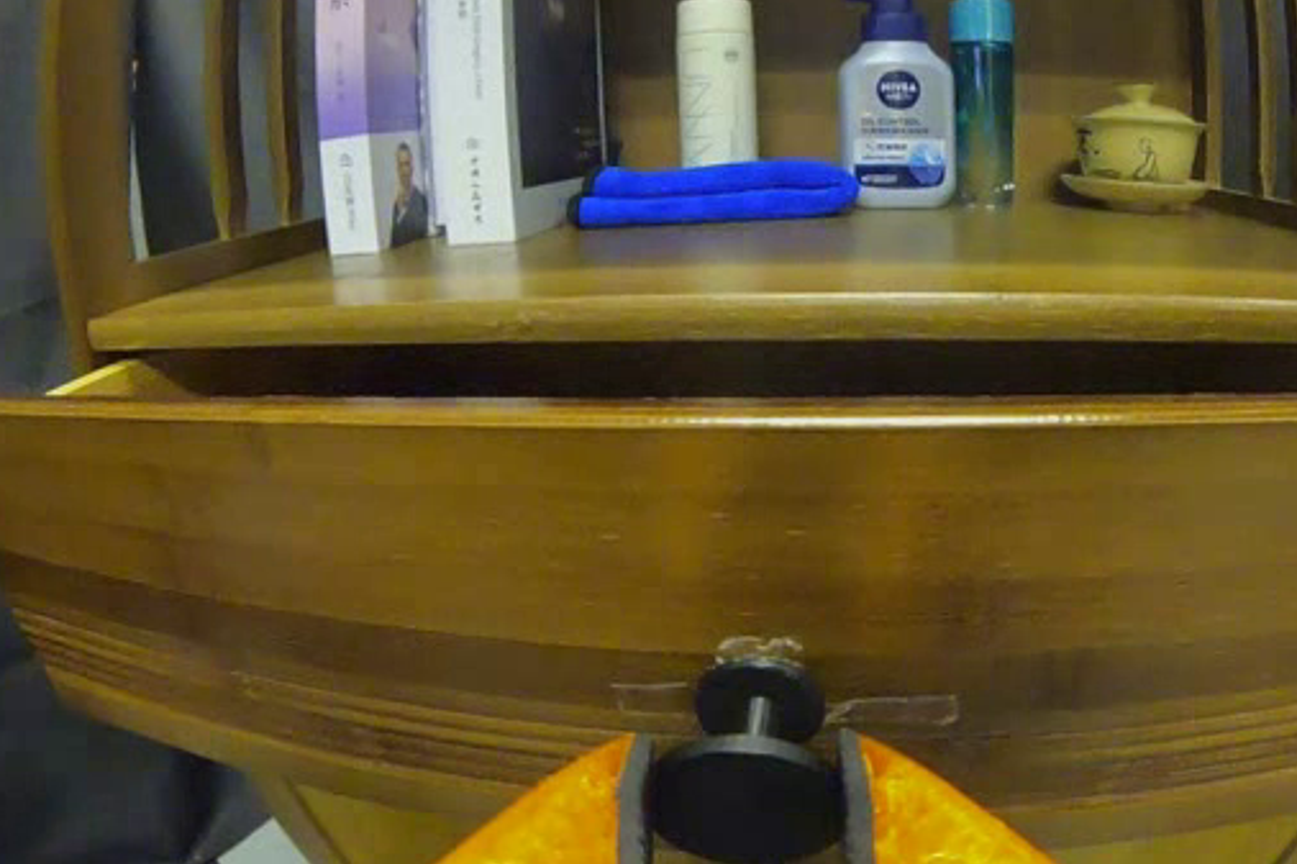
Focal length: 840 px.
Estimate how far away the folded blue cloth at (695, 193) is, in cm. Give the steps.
Actual size ≈ 13.5 cm
Edge pixels: (579, 200), (860, 185)
Size in pixels = √((860 - 579)² + (200 - 185)²) = 281 px
Depth = focal length · actual size / size in pixels = 840 · 13.5 / 281 = 40.4 cm
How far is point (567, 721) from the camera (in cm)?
17.7
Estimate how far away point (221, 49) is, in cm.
29.2
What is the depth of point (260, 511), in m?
0.168
